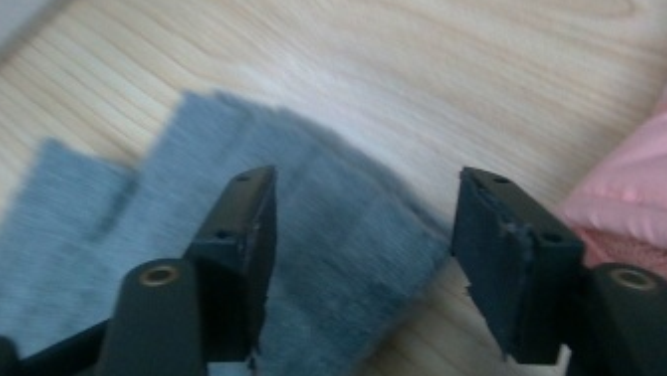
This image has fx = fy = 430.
Input: Compare the depth of the surface at (484,2) and the surface at (325,229); which is closer to the camera?
Output: surface at (325,229)
Input: How far away from the viewer does the surface at (345,355) sit (m)? Roughly is fine. Just the number.
Output: 0.10
Input: Now find how far the surface at (526,98) is from the surface at (329,50). Answer in m. Roughly is fine. Just the number.
Output: 0.07
Input: Which is closer to where the photo was taken from, the surface at (245,2) or the surface at (22,267)?
Output: surface at (22,267)
